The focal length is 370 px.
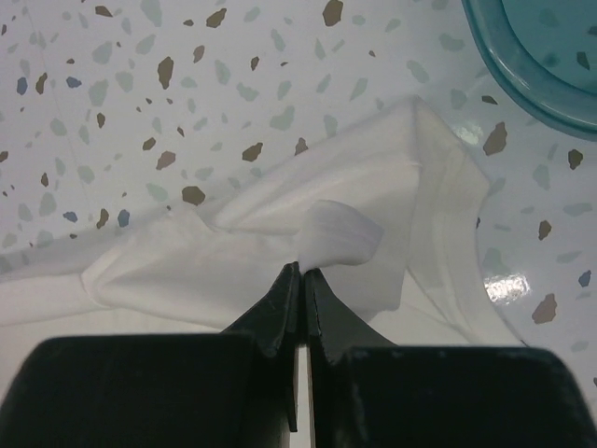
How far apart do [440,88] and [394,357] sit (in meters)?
0.255

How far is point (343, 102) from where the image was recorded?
0.264 meters

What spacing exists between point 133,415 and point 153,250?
0.837ft

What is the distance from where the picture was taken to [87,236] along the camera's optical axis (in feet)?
1.073

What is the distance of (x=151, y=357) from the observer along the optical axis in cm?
3.3

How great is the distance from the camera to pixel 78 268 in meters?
0.289

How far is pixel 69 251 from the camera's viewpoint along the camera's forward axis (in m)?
0.332

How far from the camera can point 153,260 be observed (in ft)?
0.871

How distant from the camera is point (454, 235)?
25.4cm

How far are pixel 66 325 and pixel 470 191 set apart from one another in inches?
13.53

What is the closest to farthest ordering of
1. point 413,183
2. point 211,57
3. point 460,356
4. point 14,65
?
point 460,356, point 413,183, point 211,57, point 14,65

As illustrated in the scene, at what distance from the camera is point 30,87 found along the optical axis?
32.7 cm

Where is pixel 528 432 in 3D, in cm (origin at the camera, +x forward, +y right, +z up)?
(2.9, 1.8, -1.6)

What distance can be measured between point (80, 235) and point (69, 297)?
64 mm

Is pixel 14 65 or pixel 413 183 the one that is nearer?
pixel 413 183

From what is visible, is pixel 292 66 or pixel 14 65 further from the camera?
pixel 14 65

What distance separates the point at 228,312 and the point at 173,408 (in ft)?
0.744

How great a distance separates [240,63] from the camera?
279 mm

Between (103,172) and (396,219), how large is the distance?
0.830 ft

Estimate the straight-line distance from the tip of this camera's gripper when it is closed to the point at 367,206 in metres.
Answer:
0.089

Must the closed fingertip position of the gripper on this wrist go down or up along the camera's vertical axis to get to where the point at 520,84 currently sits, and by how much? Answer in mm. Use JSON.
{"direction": "up", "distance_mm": 87}

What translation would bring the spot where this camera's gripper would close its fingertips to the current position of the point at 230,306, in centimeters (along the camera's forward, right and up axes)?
(9.9, -4.9, -3.4)

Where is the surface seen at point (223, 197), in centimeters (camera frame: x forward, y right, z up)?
(28.6, -6.4, 2.5)

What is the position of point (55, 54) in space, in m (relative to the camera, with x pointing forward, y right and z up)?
(0.317, -0.219, 0.153)

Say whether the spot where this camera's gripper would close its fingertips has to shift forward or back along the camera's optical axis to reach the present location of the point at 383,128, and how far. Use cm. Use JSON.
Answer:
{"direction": "forward", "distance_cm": 9.4}

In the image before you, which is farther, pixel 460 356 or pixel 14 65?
pixel 14 65

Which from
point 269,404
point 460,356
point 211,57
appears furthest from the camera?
point 211,57
